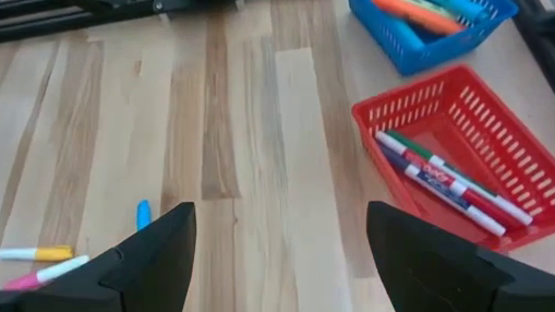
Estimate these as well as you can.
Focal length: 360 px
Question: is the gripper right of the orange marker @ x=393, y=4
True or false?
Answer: false

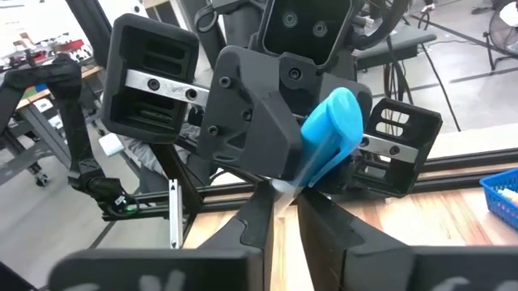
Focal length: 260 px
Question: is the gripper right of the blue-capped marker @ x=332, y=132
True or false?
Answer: false

